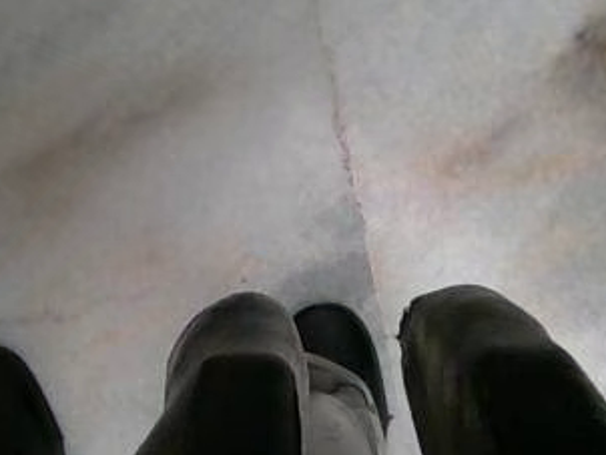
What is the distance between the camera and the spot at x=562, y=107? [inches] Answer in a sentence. The camera sees the spot at x=562, y=107 at a depth of 24.4 in.
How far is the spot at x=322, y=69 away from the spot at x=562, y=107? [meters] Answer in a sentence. The real-world distance between the spot at x=322, y=69 and the spot at x=562, y=107 is approximately 0.180 m.
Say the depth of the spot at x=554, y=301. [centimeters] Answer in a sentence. In camera coordinates, the spot at x=554, y=301 has a depth of 61.7 cm.
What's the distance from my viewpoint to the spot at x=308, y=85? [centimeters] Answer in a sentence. Along the camera's viewing axis, the spot at x=308, y=85 is 63.0 cm out.
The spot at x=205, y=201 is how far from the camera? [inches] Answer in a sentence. Relative to the camera, the spot at x=205, y=201 sits at a depth of 24.9 in.
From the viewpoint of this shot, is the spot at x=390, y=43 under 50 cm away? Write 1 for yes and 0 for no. 0
